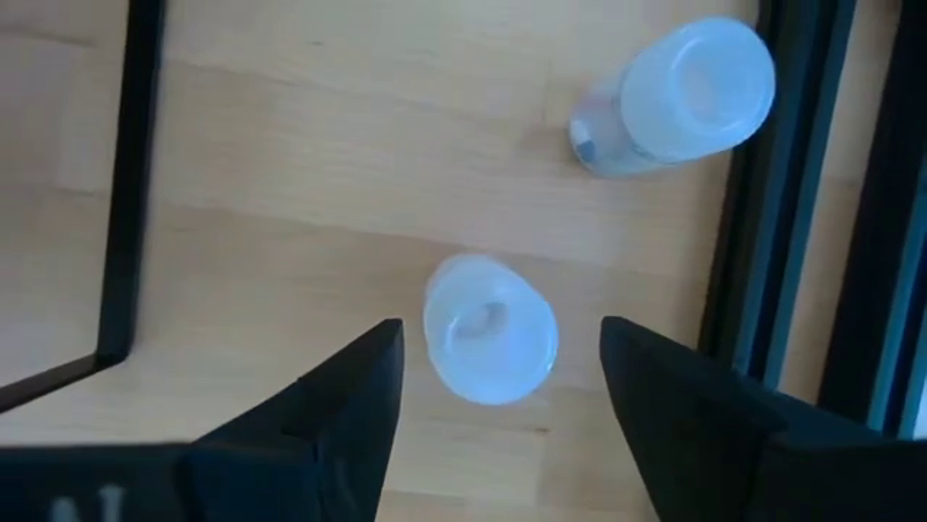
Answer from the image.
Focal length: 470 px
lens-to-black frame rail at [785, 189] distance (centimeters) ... 16.5
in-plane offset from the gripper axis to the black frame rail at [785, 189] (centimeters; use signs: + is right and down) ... +10.4, -2.0
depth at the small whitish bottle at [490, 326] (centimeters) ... 11.8
